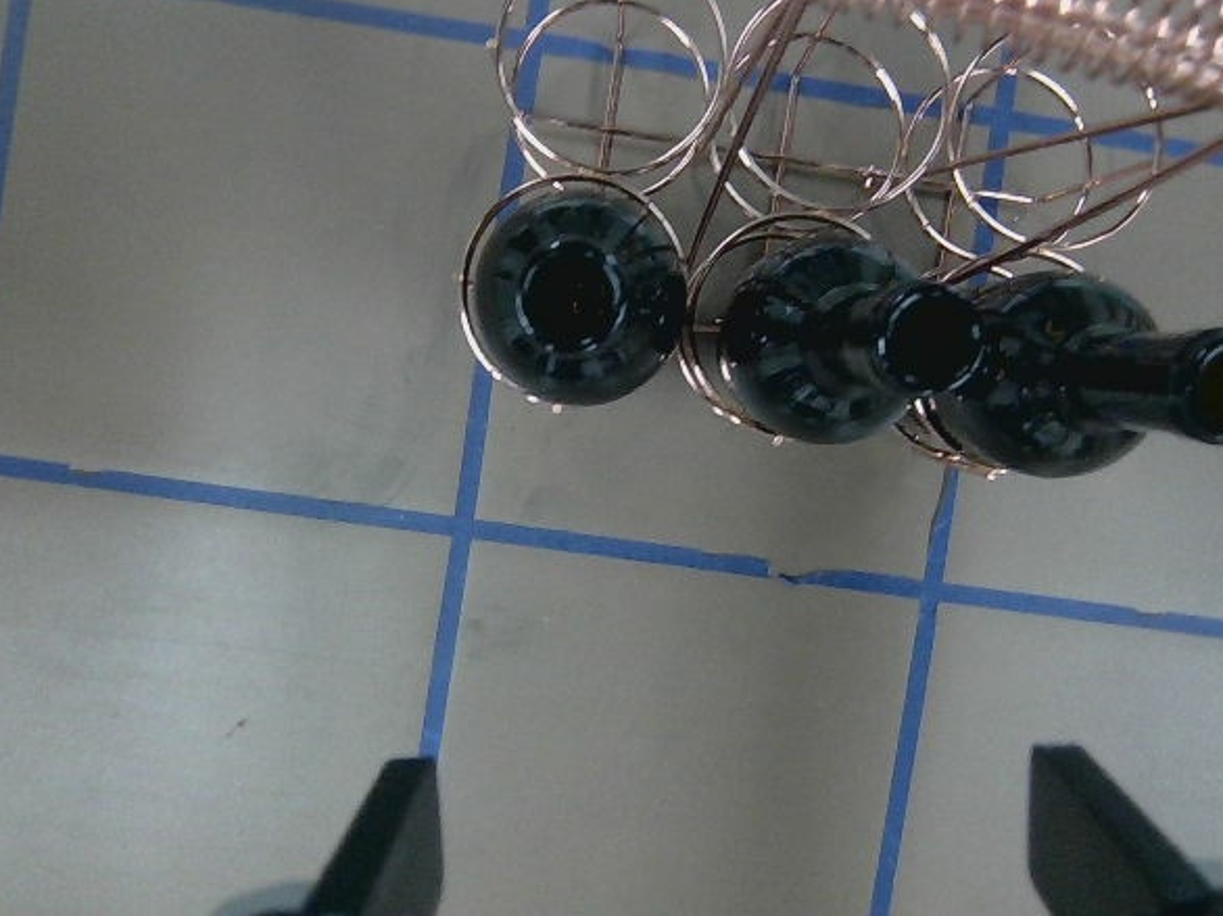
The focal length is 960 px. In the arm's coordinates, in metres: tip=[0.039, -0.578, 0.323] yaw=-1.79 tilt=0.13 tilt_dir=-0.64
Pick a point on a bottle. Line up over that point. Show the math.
Bottle: at (1080, 372)
Going straight down, the gripper lands at: (647, 551)
Error right in the image ≈ 0.121 m
Error up in the image ≈ 0.073 m
Image right, in the arm's axes = (cos(yaw), sin(yaw)) = (cos(-1.79), sin(-1.79)) = (-0.217, -0.976)
Image up, in the arm's axes = (-sin(yaw), cos(yaw)) = (0.976, -0.217)
Move = error right * image right + error up * image up = 0.121 * (-0.217, -0.976) + 0.073 * (0.976, -0.217) = (0.045, -0.134) m
New position = tip + move = (0.039, -0.578) + (0.045, -0.134) = (0.084, -0.712) m
Distance to move = sqrt(0.045^2 + (-0.134)^2) = 0.141 m
Lined up to begin with (within 0.02 m)? 0.141 >= 0.02, so no
